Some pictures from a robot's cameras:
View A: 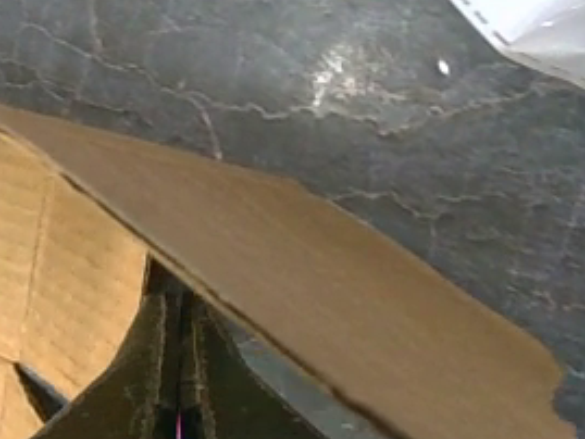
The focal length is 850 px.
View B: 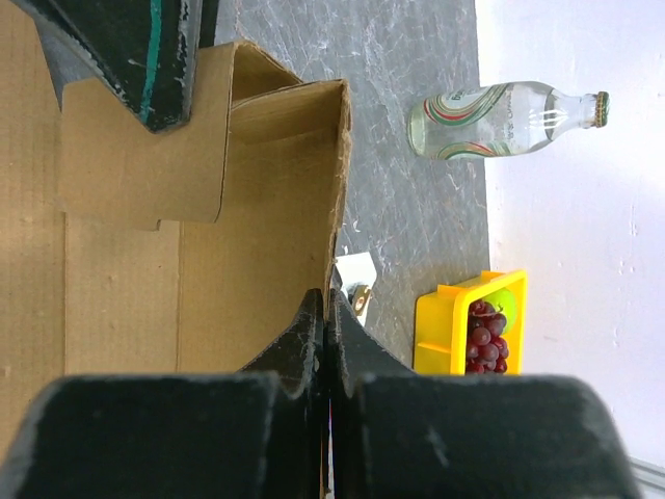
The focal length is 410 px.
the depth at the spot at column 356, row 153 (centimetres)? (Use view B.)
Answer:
34.8cm
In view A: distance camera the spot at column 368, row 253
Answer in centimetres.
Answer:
13.1cm
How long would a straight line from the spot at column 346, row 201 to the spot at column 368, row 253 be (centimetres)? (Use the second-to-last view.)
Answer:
1.7cm
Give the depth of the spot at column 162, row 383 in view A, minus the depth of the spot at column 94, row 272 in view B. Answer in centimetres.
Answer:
-8.9cm
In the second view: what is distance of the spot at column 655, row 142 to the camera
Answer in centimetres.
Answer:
49.1cm
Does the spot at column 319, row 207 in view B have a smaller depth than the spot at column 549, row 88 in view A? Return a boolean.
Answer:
False
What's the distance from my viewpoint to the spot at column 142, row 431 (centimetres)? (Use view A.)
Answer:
8.7cm
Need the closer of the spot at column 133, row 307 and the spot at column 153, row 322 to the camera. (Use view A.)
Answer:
The spot at column 153, row 322
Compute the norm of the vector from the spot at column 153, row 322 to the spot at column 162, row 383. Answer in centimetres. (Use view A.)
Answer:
2.7cm
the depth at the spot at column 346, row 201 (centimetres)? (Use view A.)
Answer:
14.6cm
